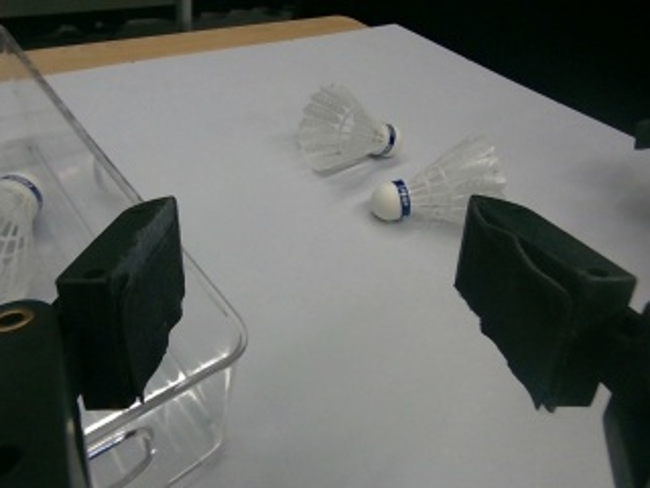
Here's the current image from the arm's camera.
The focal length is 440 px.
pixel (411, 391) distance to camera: 220mm
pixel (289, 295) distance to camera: 246mm
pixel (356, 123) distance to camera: 323mm
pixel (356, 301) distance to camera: 253mm
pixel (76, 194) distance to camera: 241mm
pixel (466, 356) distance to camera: 243mm
